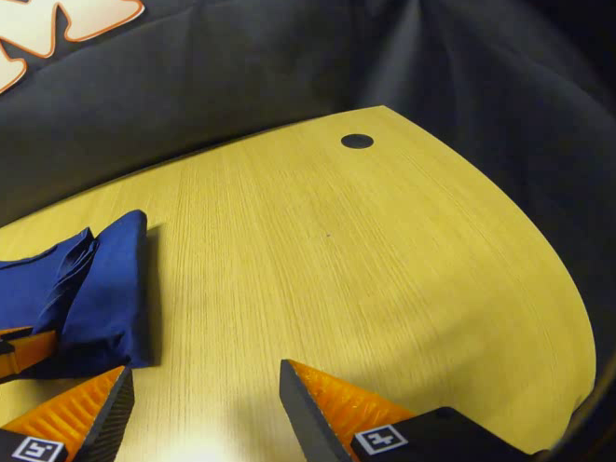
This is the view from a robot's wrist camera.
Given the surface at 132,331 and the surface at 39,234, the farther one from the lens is the surface at 39,234.
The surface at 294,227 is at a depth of 358 mm.
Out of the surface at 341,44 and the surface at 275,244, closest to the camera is the surface at 275,244.
